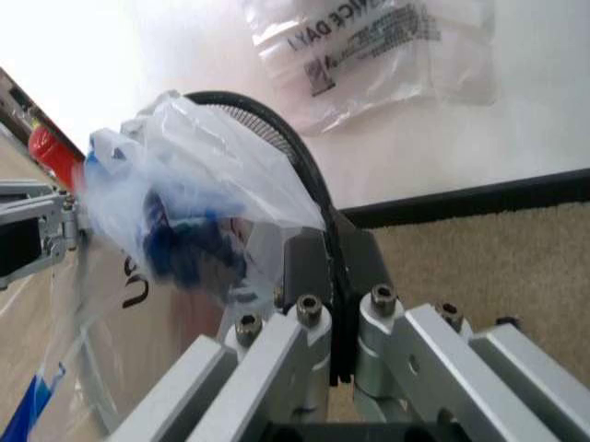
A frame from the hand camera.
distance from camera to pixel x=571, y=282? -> Approximately 41.7 cm.
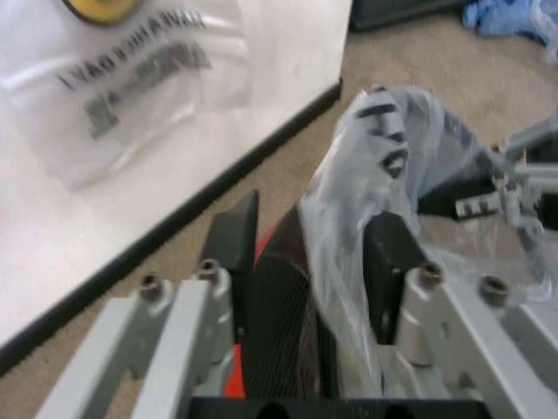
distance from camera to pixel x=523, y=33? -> Approximately 100.6 cm.
